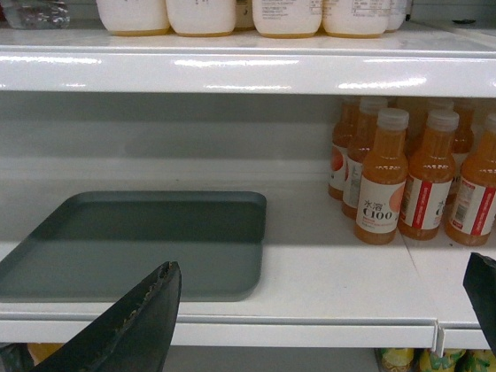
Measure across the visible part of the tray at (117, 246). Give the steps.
Physical size ≈ 34.6 cm
Endpoints: (17, 246), (261, 246)
Apparent size = 261 - 17 = 244 px
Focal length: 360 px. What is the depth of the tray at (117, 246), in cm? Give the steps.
Depth = focal length · physical size / apparent size = 360 · 34.6 / 244 = 51.0 cm
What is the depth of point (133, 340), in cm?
7.4
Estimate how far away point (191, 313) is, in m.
0.415
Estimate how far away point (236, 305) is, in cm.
42.7
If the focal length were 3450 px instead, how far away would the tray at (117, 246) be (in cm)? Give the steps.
Depth = focal length · physical size / apparent size = 3450 · 34.6 / 244 = 489.2 cm
